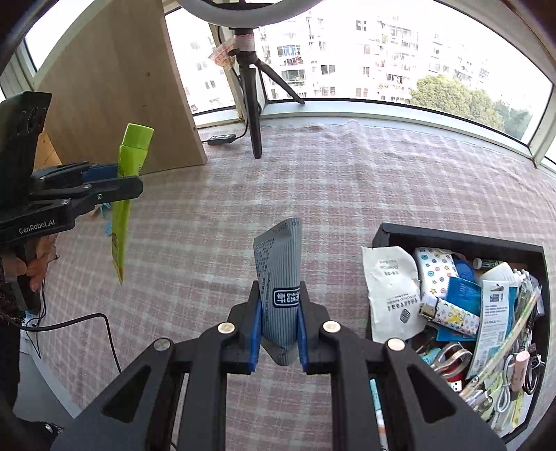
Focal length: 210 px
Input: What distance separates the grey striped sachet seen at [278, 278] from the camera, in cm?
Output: The camera is 9.4 centimetres from the grey striped sachet seen at [278, 278].
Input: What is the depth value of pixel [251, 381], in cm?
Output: Pixel [251, 381] sits about 21.1 centimetres away.
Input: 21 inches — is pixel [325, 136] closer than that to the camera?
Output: yes
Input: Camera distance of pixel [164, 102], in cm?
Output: Approximately 25.2 centimetres.
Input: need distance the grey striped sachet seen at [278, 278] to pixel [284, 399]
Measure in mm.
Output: I'd say 203 millimetres.
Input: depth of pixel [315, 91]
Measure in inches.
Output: Maybe 14.1 inches.
